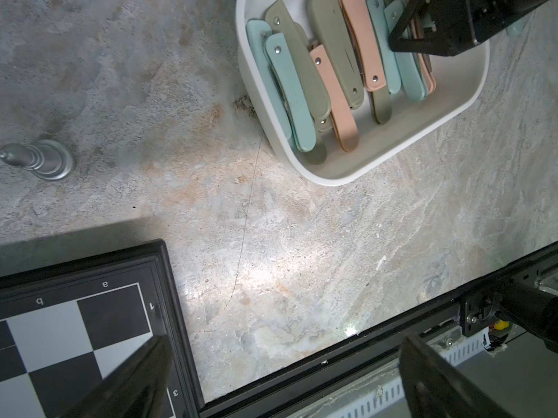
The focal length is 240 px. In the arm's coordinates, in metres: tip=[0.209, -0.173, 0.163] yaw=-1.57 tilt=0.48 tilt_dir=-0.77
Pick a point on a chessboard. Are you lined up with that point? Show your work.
Chessboard: pixel (48, 327)
Where the gripper would land: (231, 245)
Error right in the image ~ -0.133 m
Error up in the image ~ -0.031 m
Image right, in the arm's axes = (cos(yaw), sin(yaw)) = (cos(-1.57), sin(-1.57)) = (0.001, -1.000)
Image up, in the arm's axes = (-sin(yaw), cos(yaw)) = (1.000, 0.001)
Move = error right * image right + error up * image up = -0.133 * (0.001, -1.000) + (-0.031) * (1.000, 0.001) = (-0.031, 0.133) m
New position = tip + move = (0.209, -0.173) + (-0.031, 0.133) = (0.178, -0.040) m
Distance to move = sqrt((-0.031)**2 + 0.133**2) = 0.137 m
Lined up (within 0.02 m)? 0.137 >= 0.02, so no
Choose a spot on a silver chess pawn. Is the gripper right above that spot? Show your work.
Silver chess pawn: pixel (46, 157)
Where the gripper would land: (231, 245)
Error right in the image ~ -0.128 m
Error up in the image ~ 0.079 m
Image right, in the arm's axes = (cos(yaw), sin(yaw)) = (cos(-1.57), sin(-1.57)) = (0.001, -1.000)
Image up, in the arm's axes = (-sin(yaw), cos(yaw)) = (1.000, 0.001)
Move = error right * image right + error up * image up = -0.128 * (0.001, -1.000) + 0.079 * (1.000, 0.001) = (0.079, 0.128) m
New position = tip + move = (0.209, -0.173) + (0.079, 0.128) = (0.288, -0.045) m
Distance to move = sqrt(0.079**2 + 0.128**2) = 0.150 m
Lined up (within 0.02 m)? 0.150 >= 0.02, so no
